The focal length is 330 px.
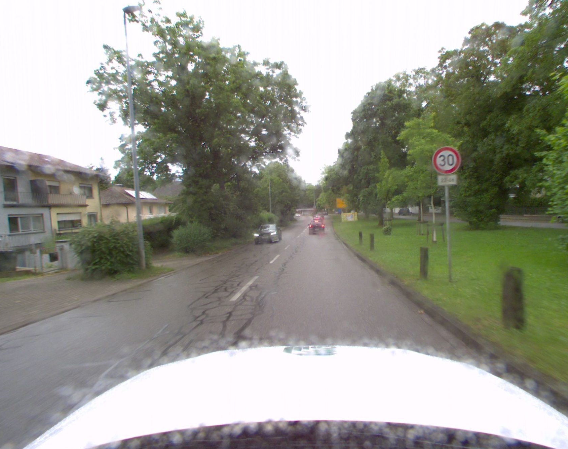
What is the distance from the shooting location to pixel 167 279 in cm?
1043

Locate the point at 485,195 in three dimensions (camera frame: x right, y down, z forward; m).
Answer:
(15.20, -2.13, 23.49)

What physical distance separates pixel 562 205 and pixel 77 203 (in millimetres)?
36619

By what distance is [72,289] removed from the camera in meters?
9.06

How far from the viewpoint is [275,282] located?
26.7 ft

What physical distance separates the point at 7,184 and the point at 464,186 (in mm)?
36172

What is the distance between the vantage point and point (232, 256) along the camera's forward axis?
16488 mm

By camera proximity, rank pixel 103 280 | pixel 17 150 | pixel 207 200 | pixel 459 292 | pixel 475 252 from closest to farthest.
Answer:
pixel 459 292 → pixel 103 280 → pixel 475 252 → pixel 207 200 → pixel 17 150

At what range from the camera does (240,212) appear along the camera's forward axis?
27898 mm

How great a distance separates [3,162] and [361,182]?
103 ft

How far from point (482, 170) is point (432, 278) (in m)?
21.0

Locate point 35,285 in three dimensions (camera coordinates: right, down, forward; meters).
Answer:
(-6.95, 1.71, 9.70)

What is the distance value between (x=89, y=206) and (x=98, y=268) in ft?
90.8

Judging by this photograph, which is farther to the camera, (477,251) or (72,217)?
(72,217)

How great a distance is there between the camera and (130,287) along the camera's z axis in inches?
371

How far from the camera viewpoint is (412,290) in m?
6.26

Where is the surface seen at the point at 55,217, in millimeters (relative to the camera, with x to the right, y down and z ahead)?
(-18667, -605, 28183)

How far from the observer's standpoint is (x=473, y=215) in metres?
23.8

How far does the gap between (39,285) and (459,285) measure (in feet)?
36.0

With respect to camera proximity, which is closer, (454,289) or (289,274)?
(454,289)

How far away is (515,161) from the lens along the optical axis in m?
23.8

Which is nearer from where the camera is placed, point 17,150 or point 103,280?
point 103,280

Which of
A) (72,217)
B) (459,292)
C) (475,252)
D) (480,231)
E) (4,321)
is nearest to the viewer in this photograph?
(459,292)
